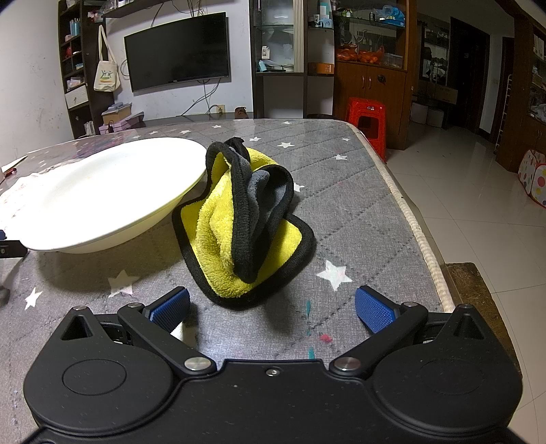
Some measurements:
Is a red stool visible? True or false?
true
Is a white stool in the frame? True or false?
false
Tell me if the spot at pixel (390, 213) is farther away than the spot at pixel (292, 315). True or false?
true
